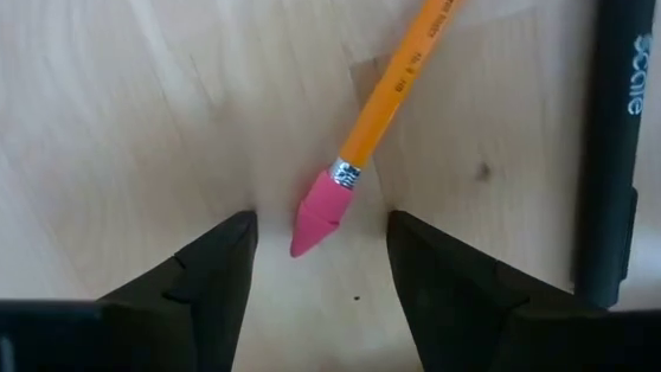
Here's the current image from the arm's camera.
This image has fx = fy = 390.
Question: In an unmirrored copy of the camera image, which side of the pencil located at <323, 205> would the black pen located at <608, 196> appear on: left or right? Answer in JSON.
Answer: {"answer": "right"}

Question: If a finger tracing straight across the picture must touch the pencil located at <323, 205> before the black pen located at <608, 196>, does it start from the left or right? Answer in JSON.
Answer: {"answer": "left"}

